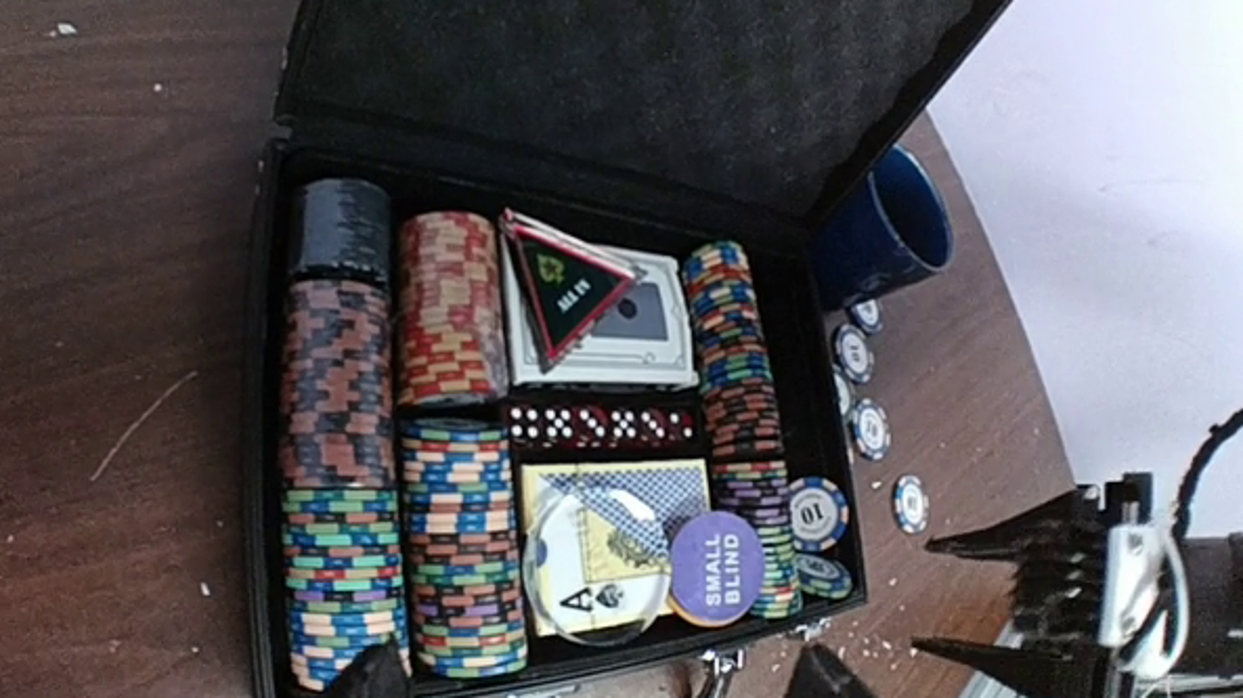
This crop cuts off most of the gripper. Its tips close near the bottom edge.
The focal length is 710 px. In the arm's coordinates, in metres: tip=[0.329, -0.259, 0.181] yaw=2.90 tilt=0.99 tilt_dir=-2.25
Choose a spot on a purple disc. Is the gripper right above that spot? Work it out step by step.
Purple disc: at (713, 550)
Where the gripper would land: (339, 634)
Offset right in the picture ≈ 0.142 m
Offset up in the picture ≈ 0.039 m
Picture right, in the arm's axes = (cos(yaw), sin(yaw)) = (cos(2.90), sin(2.90)) = (-0.971, 0.239)
Picture up, in the arm's axes = (-sin(yaw), cos(yaw)) = (-0.239, -0.971)
Move = offset right × picture right + offset up × picture up = 0.142 × (-0.971, 0.239) + 0.039 × (-0.239, -0.971) = (-0.147, -0.004) m
New position = tip + move = (0.329, -0.259) + (-0.147, -0.004) = (0.182, -0.263) m
Length of the move = √((-0.147)² + (-0.004)²) = 0.147 m
Lined up (within 0.02 m)? 0.147 ≥ 0.02, so no
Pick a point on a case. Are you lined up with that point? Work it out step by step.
Case: at (648, 24)
Where the gripper would land: (339, 634)
Offset right in the picture ≈ 0.064 m
Offset up in the picture ≈ 0.230 m
Picture right, in the arm's axes = (cos(yaw), sin(yaw)) = (cos(2.90), sin(2.90)) = (-0.971, 0.239)
Picture up, in the arm's axes = (-sin(yaw), cos(yaw)) = (-0.239, -0.971)
Move = offset right × picture right + offset up × picture up = 0.064 × (-0.971, 0.239) + 0.230 × (-0.239, -0.971) = (-0.117, -0.208) m
New position = tip + move = (0.329, -0.259) + (-0.117, -0.208) = (0.212, -0.467) m
Length of the move = √((-0.117)² + (-0.208)²) = 0.239 m
Lined up (within 0.02 m)? 0.239 ≥ 0.02, so no
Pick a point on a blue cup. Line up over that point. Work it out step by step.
Blue cup: at (887, 240)
Where the gripper would land: (339, 634)
Offset right in the picture ≈ 0.245 m
Offset up in the picture ≈ 0.201 m
Picture right, in the arm's axes = (cos(yaw), sin(yaw)) = (cos(2.90), sin(2.90)) = (-0.971, 0.239)
Picture up, in the arm's axes = (-sin(yaw), cos(yaw)) = (-0.239, -0.971)
Move = offset right × picture right + offset up × picture up = 0.245 × (-0.971, 0.239) + 0.201 × (-0.239, -0.971) = (-0.286, -0.137) m
New position = tip + move = (0.329, -0.259) + (-0.286, -0.137) = (0.043, -0.396) m
Length of the move = √((-0.286)² + (-0.137)²) = 0.317 m
Lined up to begin with (within 0.02 m)? 0.317 ≥ 0.02, so no
